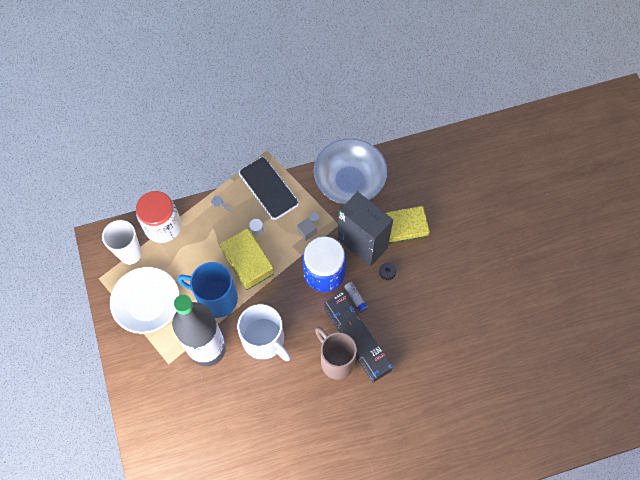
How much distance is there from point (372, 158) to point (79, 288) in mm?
1241

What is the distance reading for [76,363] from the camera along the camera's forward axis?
245.3 centimetres

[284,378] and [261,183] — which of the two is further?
[261,183]

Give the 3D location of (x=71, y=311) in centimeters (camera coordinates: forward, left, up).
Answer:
(251.6, 78.7, -22.7)

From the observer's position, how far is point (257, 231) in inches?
65.94

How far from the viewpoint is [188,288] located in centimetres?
162.2

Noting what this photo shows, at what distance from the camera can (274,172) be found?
1.746m

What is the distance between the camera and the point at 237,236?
1654 mm

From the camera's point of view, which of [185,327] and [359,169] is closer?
[185,327]

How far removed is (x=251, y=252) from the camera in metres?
1.640

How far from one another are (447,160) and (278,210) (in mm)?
393

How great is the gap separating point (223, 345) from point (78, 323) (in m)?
1.097

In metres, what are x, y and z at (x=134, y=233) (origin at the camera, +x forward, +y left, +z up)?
(1.588, 0.371, 0.013)

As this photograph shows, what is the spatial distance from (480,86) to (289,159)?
2.409 ft

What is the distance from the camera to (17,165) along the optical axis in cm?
271.5

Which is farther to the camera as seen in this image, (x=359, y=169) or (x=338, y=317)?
(x=359, y=169)

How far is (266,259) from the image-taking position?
1.634 meters
